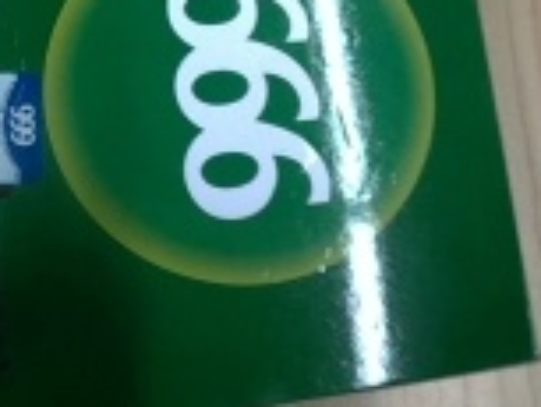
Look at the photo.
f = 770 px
point (196,380) camera depth = 10.1 cm
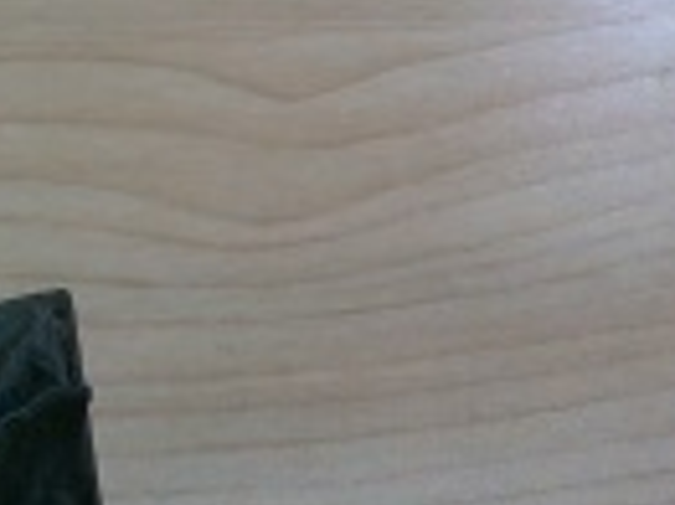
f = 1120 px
point (69,110) camera depth = 16.8 cm
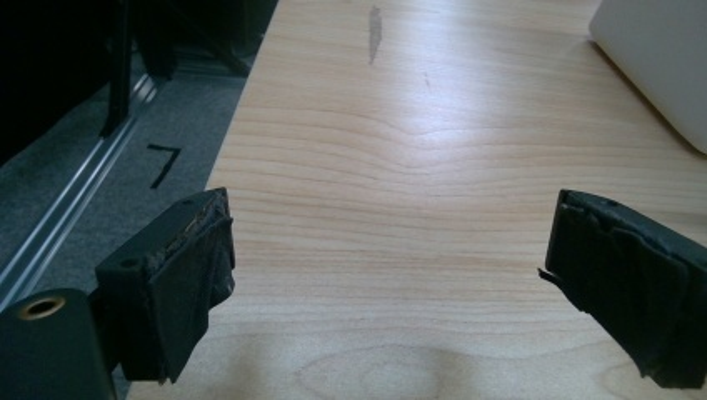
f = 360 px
point (287,274) camera depth = 12.4 cm
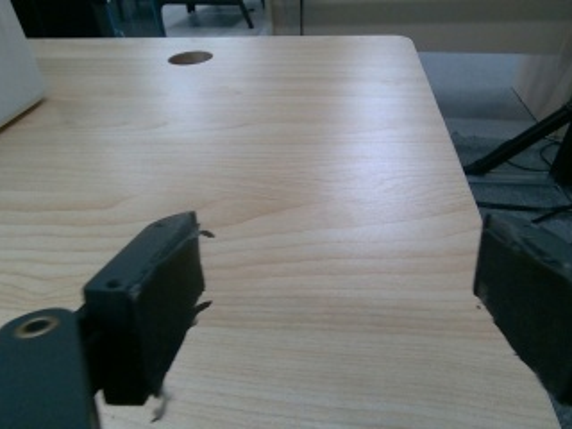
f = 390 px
point (504,379) camera depth = 13.4 cm
